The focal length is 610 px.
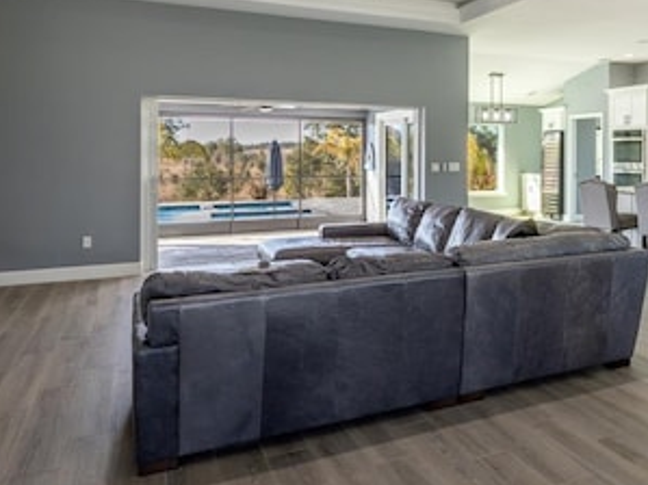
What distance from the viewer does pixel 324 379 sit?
2944 millimetres

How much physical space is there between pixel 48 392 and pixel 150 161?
3.70 metres

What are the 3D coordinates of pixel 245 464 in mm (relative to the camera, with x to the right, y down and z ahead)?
(-299, 931, 2871)

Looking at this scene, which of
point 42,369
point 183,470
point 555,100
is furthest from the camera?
point 555,100

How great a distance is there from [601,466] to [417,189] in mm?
5691

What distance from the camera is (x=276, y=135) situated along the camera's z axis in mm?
11604

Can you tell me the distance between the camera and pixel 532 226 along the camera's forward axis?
396 centimetres

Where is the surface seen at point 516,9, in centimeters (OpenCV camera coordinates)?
(210, -255, 622)

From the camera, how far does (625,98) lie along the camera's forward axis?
877cm

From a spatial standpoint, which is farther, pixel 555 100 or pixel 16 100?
pixel 555 100

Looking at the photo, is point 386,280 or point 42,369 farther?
point 42,369

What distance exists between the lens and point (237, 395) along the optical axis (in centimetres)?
283

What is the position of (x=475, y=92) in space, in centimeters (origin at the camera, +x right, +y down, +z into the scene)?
(301, -298, 1157)

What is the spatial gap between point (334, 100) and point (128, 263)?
289 cm

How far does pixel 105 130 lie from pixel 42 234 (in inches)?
46.8

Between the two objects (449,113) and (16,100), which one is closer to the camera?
(16,100)

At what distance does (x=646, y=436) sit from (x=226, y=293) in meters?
2.03

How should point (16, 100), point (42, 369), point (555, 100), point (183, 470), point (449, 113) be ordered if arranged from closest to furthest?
point (183, 470) < point (42, 369) < point (16, 100) < point (449, 113) < point (555, 100)

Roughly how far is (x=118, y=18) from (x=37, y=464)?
5.01m

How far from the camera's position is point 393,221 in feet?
20.5

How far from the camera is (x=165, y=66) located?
6.87 metres

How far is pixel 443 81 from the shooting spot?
778 cm

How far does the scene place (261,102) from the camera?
720 cm
